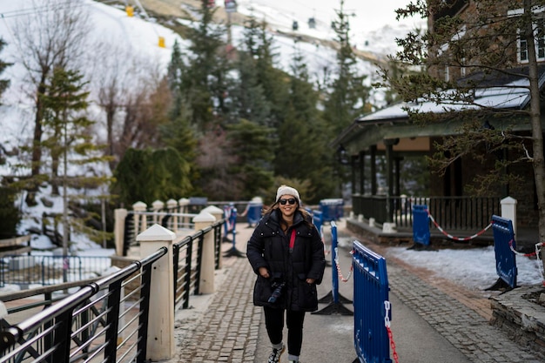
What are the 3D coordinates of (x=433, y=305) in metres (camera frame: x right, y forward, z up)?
(2.41, 9.14, -1.85)

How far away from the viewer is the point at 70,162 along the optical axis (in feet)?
96.2

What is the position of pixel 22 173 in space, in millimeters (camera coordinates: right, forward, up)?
(-15620, 38219, 489)

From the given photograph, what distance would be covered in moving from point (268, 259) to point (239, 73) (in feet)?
183

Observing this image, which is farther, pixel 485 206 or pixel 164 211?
pixel 164 211

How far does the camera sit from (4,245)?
28094 mm

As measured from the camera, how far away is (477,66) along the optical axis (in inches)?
330

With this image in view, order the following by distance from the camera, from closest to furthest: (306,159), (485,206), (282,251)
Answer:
(282,251)
(485,206)
(306,159)

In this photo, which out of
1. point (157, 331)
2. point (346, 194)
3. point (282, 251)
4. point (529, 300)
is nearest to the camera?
point (282, 251)

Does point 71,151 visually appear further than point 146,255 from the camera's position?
Yes

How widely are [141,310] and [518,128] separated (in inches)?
488

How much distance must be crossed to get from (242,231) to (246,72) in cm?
3465

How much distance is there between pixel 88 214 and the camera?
3434 centimetres

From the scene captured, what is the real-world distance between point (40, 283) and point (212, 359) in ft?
53.5

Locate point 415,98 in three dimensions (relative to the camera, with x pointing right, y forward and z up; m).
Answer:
(2.01, 8.58, 1.16)

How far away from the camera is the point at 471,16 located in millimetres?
10602

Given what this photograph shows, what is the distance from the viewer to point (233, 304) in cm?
988

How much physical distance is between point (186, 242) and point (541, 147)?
4954mm

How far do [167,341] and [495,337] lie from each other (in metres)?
3.72

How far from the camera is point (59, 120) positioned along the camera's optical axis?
28953mm

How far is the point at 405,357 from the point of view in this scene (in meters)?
6.42

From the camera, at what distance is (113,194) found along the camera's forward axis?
106ft

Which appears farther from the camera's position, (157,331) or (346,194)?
(346,194)
